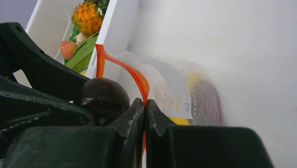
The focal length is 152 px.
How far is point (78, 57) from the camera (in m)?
0.48
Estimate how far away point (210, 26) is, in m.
0.40
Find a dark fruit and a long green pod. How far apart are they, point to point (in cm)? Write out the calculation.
Dark fruit: at (105, 98), depth ~ 14.4 cm
Long green pod: at (82, 54), depth ~ 47.3 cm
Offset in the image plane ~ 19.5 cm
Depth offset = 47.3 - 14.4 = 32.9 cm
Total distance = sqrt(offset in the image plane**2 + depth offset**2) = sqrt(19.5**2 + 32.9**2) = 38.2 cm
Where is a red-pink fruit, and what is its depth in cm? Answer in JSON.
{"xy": [68, 49], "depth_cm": 49.8}
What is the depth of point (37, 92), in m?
0.12
